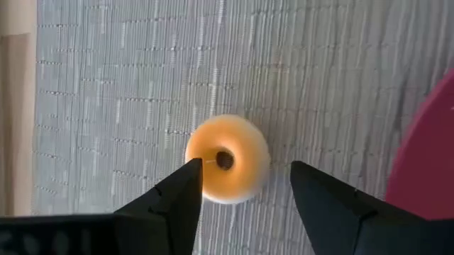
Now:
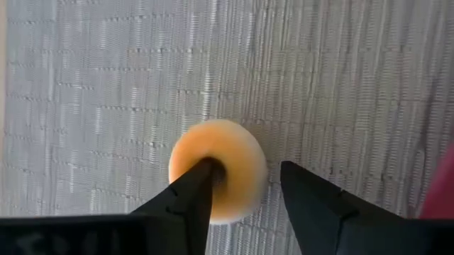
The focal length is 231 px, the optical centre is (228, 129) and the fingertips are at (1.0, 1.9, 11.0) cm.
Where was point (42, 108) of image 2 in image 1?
[68, 101]
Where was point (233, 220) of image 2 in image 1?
[238, 201]
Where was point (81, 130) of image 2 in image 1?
[103, 120]
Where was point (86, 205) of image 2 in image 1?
[108, 185]
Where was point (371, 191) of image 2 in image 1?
[355, 167]
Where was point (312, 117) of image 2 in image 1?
[305, 104]
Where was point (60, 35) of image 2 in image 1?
[85, 37]
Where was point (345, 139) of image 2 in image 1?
[333, 123]
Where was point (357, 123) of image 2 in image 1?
[344, 109]
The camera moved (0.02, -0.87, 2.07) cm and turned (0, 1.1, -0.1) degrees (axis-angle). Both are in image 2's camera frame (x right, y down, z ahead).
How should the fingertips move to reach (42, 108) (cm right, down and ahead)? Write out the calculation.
Match in image 1: (68, 101)
Lens distortion: small
With the camera's turn undone = (68, 101) rotated by (0, -1.1, 0.1) degrees = (61, 100)
Parallax in x = 61 − 42 = 19 px
Pixels from centre = 61 − 228 = -167 px
Depth = (focal length × move right − pixels from centre × move ahead) / parallax = (231 × 0.02 − (-167) × 2.07) / 19 = (4.62 − (-345.69)) / 19 = 350.31 / 19 = 18.4 cm
Right of the camera ≈ -15.1 cm
Down from the camera ≈ -1.8 cm
Offset = (right, down, depth) − fingertips = (-15.1, -1.8, 18.4) − (1.0, 1.9, 11.0) = (-16.1, -3.7, 7.4) cm
Would the fingertips close on that exact spot? no
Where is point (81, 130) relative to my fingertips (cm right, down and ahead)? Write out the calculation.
Match in image 1: (103, 120)
Lens distortion: small
With the camera's turn undone = (103, 120) rotated by (0, -1.1, 0.1) degrees = (97, 120)
Parallax in x = 97 − 81 = 16 px
Pixels from centre = 97 − 228 = -131 px
Depth = (focal length × move right − pixels from centre × move ahead) / parallax = (231 × 0.02 − (-131) × 2.07) / 16 = (4.62 − (-271.17)) / 16 = 275.79 / 16 = 17.2 cm
Right of the camera ≈ -11.2 cm
Down from the camera ≈ 0.1 cm
Offset = (right, down, depth) − fingertips = (-11.2, 0.1, 17.2) − (1.0, 1.9, 11.0) = (-12.2, -1.8, 6.2) cm
Would the fingertips close on that exact spot? no
